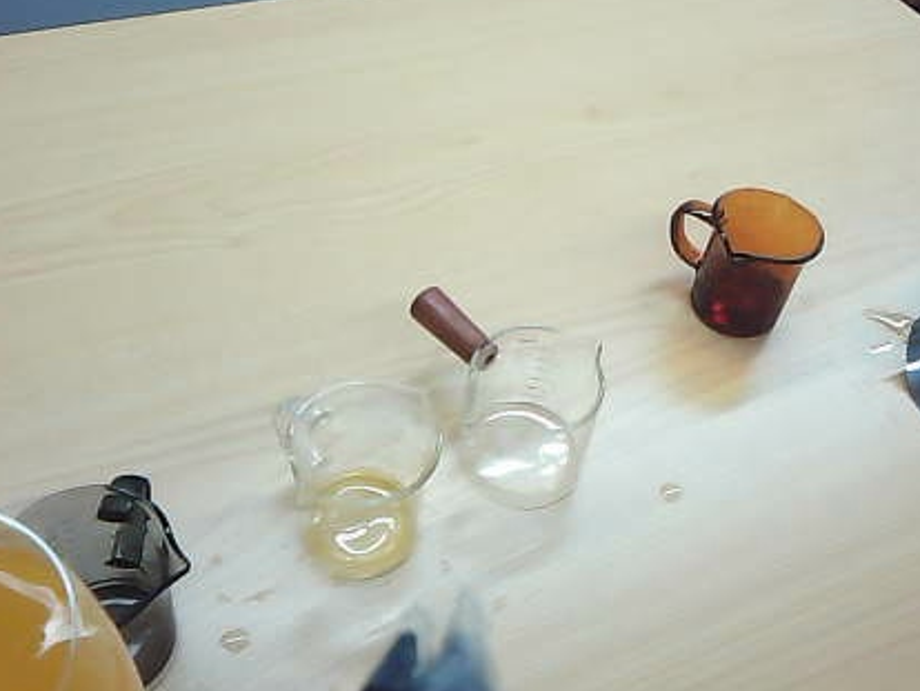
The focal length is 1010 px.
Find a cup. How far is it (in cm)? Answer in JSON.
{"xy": [765, 236], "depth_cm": 51.6}
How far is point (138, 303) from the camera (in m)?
0.507
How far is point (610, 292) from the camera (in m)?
0.561
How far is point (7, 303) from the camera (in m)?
0.495
